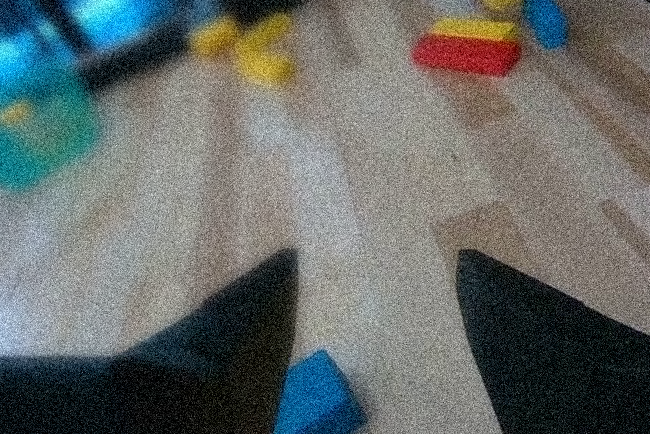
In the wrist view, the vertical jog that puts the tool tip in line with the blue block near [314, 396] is 95 mm down.
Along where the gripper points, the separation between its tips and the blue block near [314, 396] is 56 mm.
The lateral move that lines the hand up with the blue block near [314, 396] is 21 mm to the left.
